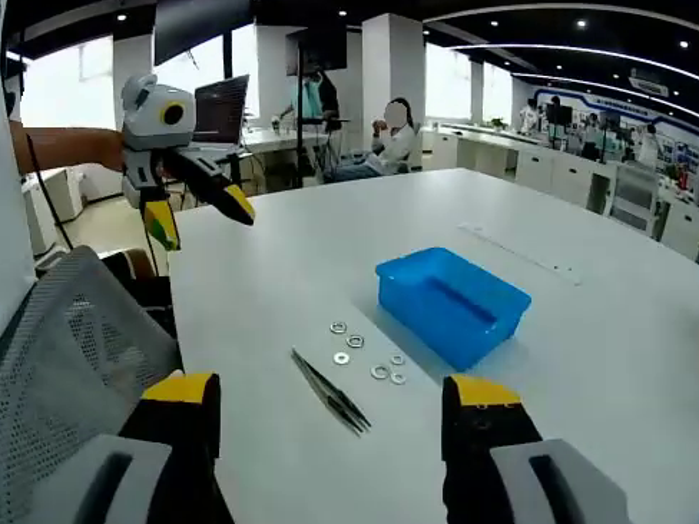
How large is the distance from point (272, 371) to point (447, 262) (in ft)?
0.90

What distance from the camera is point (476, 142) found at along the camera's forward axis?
2943 mm

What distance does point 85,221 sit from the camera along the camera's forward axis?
2.57m

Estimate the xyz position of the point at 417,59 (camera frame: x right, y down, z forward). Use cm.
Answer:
(106.0, -298.7, 369.7)

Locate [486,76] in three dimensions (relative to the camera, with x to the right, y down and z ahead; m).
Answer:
(2.843, -3.684, 4.841)

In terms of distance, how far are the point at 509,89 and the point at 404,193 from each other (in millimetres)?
6384

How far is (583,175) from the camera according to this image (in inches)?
72.25

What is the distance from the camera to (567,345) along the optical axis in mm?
302

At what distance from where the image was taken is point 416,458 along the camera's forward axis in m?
0.20

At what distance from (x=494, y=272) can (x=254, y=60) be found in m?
4.32

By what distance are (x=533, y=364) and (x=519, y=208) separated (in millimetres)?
620

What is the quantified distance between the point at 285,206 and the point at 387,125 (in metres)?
1.94

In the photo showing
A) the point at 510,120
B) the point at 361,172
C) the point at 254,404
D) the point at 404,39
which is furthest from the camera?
the point at 510,120

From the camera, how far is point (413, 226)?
24.61 inches

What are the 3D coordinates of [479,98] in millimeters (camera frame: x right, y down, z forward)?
(2699, -3280, 5114)

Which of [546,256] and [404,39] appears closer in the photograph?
[546,256]

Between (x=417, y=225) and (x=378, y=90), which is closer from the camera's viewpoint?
(x=417, y=225)

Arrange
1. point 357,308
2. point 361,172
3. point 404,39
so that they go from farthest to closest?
point 404,39 > point 361,172 > point 357,308

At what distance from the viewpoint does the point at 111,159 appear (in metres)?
0.24

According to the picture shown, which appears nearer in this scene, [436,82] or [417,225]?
[417,225]

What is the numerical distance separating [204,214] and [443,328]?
627mm

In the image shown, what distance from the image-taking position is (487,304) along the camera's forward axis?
36.4cm

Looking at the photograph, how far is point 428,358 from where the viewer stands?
0.31 meters
